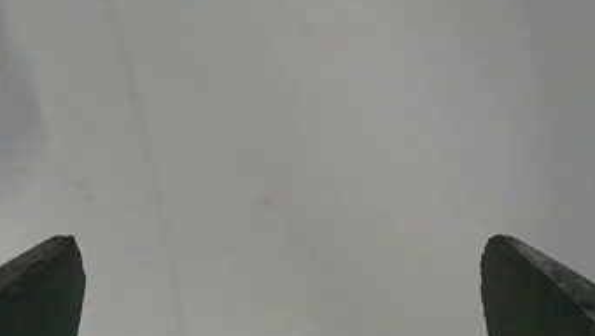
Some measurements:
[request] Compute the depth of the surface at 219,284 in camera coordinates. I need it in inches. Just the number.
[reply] 11.0
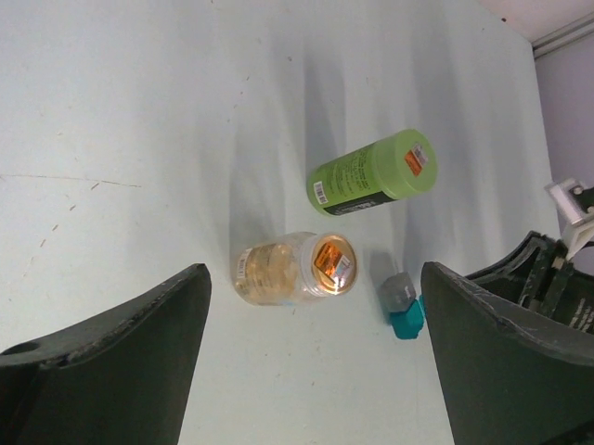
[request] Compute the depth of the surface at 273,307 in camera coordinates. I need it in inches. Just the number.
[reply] 12.8
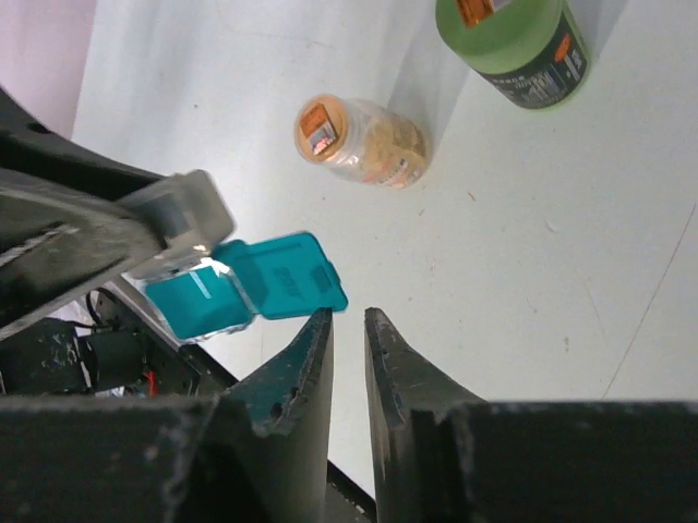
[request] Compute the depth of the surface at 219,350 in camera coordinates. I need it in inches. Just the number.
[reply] 18.3
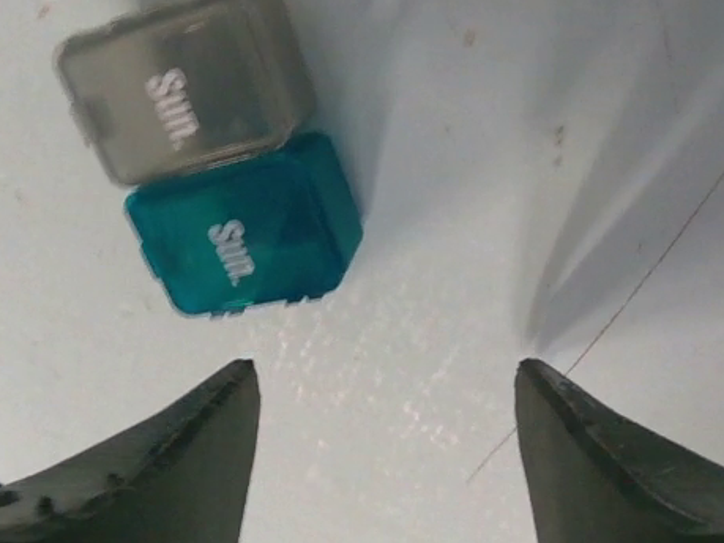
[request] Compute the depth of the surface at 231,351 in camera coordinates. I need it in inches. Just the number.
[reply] 6.9
